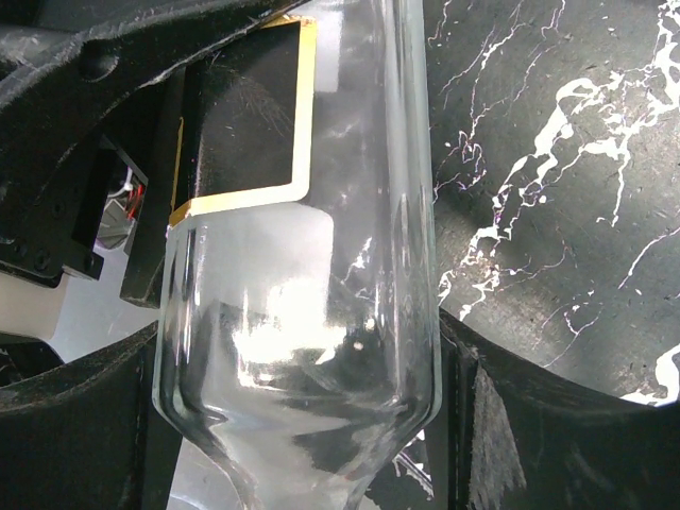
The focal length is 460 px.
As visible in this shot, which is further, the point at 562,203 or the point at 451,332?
the point at 562,203

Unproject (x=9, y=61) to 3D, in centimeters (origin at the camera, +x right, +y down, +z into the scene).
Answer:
(-6.3, -3.7, 8.6)

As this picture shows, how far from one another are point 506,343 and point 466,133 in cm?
14.8

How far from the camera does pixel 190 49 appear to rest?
103 mm

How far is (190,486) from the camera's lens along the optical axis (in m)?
0.50

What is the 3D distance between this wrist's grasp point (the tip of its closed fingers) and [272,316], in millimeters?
50

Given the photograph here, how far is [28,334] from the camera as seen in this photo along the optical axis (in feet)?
0.46

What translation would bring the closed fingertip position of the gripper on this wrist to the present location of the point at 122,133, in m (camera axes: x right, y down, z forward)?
(-0.066, -0.061, 0.010)

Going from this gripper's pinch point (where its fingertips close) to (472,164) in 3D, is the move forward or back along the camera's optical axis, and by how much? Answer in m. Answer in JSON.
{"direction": "forward", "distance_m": 0.165}

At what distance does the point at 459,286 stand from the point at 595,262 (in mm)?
87

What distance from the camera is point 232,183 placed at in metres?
0.10

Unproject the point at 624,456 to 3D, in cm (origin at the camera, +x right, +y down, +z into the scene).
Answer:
(3.2, 2.3, 5.2)

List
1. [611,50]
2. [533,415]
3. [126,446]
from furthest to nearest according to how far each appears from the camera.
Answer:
1. [611,50]
2. [126,446]
3. [533,415]

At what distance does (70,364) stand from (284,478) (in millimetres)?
55

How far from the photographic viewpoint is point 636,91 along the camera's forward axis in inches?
10.52

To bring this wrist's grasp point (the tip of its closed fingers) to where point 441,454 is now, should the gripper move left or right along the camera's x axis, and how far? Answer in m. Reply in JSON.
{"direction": "right", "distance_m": 0.036}

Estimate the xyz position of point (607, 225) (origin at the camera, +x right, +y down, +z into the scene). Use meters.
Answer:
(0.164, -0.018, 0.284)

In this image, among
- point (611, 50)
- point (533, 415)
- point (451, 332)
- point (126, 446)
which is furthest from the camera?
point (611, 50)

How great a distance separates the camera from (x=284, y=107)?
10.7 cm

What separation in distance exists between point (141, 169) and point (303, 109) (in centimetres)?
9.6

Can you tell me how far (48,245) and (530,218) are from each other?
0.890ft

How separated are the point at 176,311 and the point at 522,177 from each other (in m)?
0.26

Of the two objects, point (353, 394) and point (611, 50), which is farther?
point (611, 50)

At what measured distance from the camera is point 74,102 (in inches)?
3.64

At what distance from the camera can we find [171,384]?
103 mm

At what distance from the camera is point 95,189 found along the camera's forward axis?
157mm

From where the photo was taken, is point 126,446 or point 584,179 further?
point 584,179
